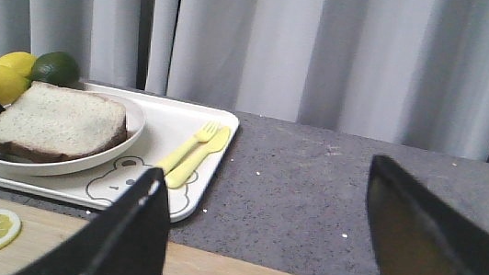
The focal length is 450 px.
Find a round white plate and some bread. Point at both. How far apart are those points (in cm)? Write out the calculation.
Round white plate: at (1, 162), depth ≈ 47.9 cm
Bread: at (54, 123), depth ≈ 52.1 cm
Offset across the image ≈ 5.1 cm
Depth offset = 52.1 - 47.9 = 4.2 cm
Straight-line distance = √(offset across the image² + depth offset²) = √(5.1² + 4.2²) = 6.6 cm
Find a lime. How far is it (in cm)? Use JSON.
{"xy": [56, 68], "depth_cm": 64.9}
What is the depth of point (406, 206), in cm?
8.7
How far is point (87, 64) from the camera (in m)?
0.79
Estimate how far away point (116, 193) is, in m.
0.49
